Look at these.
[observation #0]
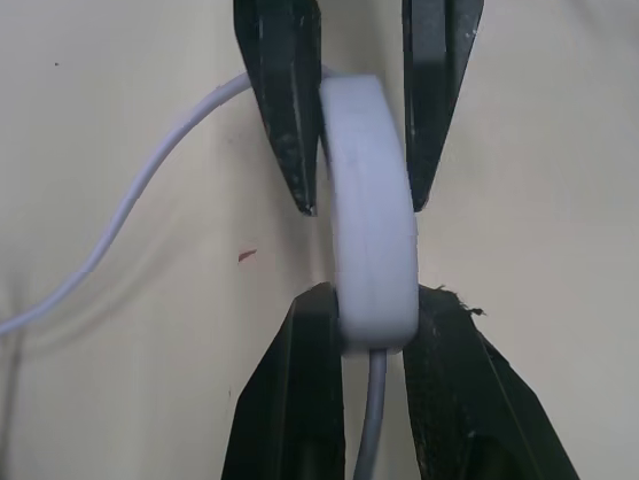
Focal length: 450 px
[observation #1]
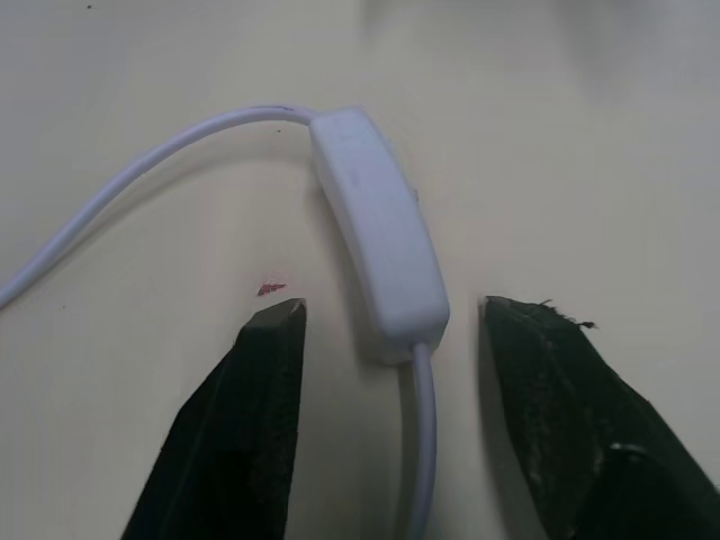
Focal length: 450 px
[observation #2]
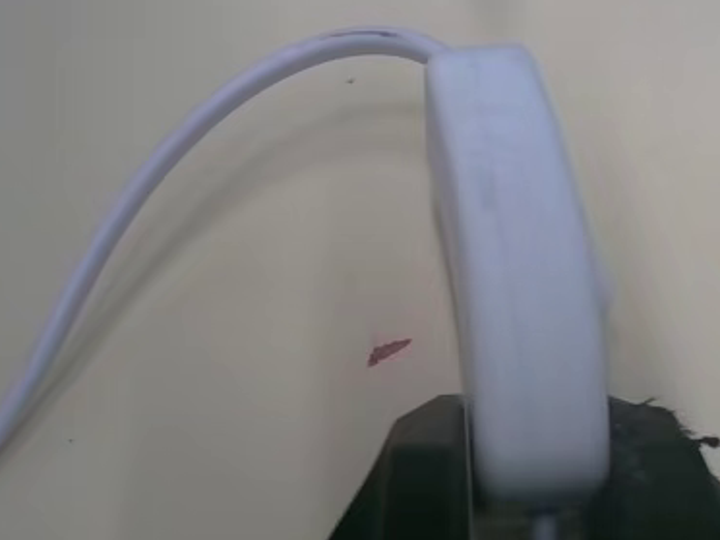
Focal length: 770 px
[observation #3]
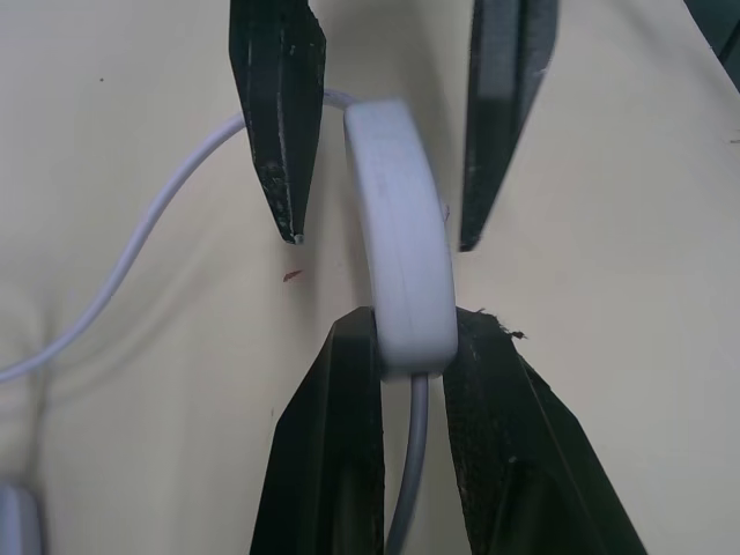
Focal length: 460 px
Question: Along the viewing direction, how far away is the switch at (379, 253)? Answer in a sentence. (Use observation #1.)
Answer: The range from the camera to the switch at (379, 253) is 8.8 centimeters.

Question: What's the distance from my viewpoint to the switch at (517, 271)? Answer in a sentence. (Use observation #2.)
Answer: Looking through the camera, the switch at (517, 271) is about 7.6 centimeters away.

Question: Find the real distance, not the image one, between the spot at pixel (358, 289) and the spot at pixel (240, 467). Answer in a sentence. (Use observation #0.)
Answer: The straight-line distance between the spot at pixel (358, 289) and the spot at pixel (240, 467) is 3.1 centimeters.

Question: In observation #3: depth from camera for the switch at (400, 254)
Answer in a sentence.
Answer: The distance from the camera to the switch at (400, 254) is 7.4 centimeters.

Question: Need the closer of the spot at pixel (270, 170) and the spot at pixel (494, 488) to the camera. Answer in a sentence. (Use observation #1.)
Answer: Between the spot at pixel (270, 170) and the spot at pixel (494, 488), the one closer to the camera is the spot at pixel (494, 488).

